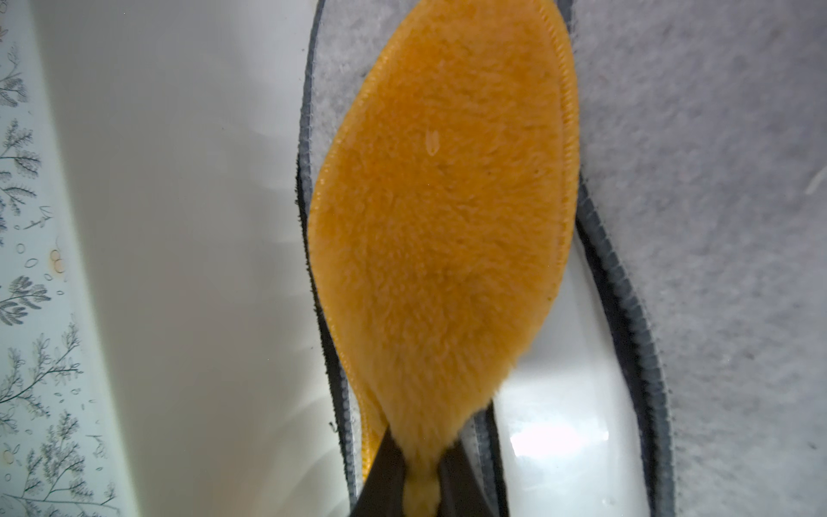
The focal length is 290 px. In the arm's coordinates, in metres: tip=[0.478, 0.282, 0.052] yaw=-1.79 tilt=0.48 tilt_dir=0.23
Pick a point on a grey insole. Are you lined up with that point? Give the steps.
Grey insole: pixel (694, 223)
Where the gripper would land: (428, 399)
Error right in the picture ~ 0.079 m
Error up in the picture ~ 0.062 m
Picture right, in the arm's axes = (cos(yaw), sin(yaw)) = (cos(-1.79), sin(-1.79)) = (-0.217, -0.976)
Picture up, in the arm's axes = (-sin(yaw), cos(yaw)) = (0.976, -0.217)
Move = error right * picture right + error up * picture up = 0.079 * (-0.217, -0.976) + 0.062 * (0.976, -0.217) = (0.043, -0.091) m
Target = tip + move = (0.478, 0.282) + (0.043, -0.091) = (0.521, 0.191) m
Length of the move = sqrt(0.043**2 + (-0.091)**2) = 0.101 m
Lined up (within 0.02 m)? 0.101 >= 0.02, so no
